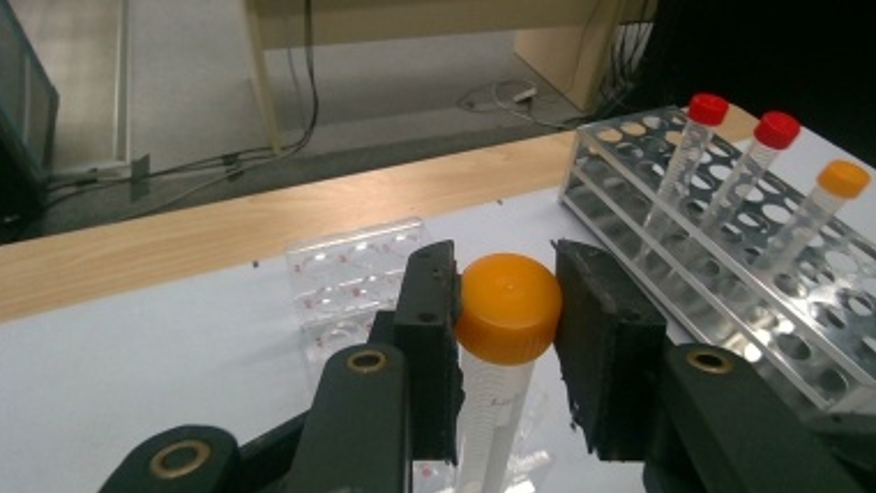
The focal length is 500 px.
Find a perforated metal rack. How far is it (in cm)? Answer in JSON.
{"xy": [833, 323], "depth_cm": 26.1}
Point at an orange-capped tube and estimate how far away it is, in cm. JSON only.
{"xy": [510, 286], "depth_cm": 10.2}
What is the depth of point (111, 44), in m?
2.031
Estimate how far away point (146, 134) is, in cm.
162.8
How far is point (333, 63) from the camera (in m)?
2.087
